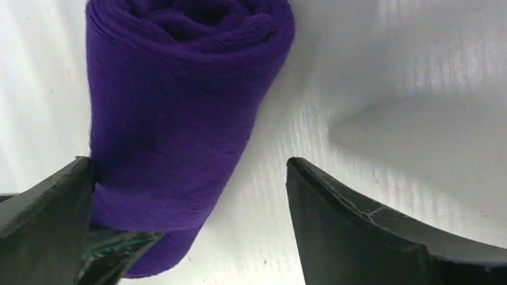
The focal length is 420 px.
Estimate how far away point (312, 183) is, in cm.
11.9
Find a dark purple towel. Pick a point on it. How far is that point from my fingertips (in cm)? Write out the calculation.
Where the fingertips would meet: pixel (189, 165), depth: about 15.0 cm
Dark purple towel: pixel (191, 35), depth: about 12.2 cm
Ahead = object depth - fingertip depth = 12.2 - 15.0 = -2.8 cm
Right of the fingertips: about 0.1 cm
Down from the fingertips: about -4.1 cm
Distance = sqrt(ahead^2 + right^2 + down^2) = sqrt((-2.8)^2 + 0.1^2 + (-4.1)^2) = 5.0 cm
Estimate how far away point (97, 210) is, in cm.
17.0
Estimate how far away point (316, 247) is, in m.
0.115
